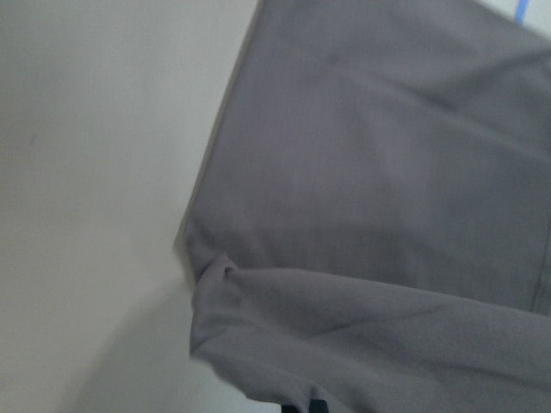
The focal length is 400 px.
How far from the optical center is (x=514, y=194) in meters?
0.35

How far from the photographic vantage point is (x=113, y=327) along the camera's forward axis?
259 mm

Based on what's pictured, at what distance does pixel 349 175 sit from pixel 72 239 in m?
0.20

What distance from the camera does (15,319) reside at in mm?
244

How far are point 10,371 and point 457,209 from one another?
0.34m

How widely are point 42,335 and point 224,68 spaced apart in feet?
0.69

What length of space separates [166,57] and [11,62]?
0.306 ft

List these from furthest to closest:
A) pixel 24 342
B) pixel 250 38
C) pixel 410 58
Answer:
pixel 410 58, pixel 250 38, pixel 24 342

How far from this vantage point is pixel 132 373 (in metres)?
0.26

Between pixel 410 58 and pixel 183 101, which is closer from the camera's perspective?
pixel 183 101

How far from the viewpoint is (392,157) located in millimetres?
315

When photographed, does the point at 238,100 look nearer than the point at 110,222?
No

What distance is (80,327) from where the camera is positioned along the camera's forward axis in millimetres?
254

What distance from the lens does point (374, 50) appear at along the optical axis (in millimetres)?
312

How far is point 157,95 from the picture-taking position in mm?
268

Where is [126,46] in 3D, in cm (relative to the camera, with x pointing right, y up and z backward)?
(-9.8, 10.7, -26.3)

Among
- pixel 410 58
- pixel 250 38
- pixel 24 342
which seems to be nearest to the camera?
pixel 24 342

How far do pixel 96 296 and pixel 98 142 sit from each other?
0.325 feet

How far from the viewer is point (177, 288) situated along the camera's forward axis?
27.0 centimetres

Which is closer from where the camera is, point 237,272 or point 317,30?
point 237,272

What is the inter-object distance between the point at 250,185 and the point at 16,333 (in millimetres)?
174

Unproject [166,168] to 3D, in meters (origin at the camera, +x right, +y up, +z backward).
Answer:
(-0.073, 0.027, -0.269)

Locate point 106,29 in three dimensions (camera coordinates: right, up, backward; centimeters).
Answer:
(-11.0, 11.7, -26.0)
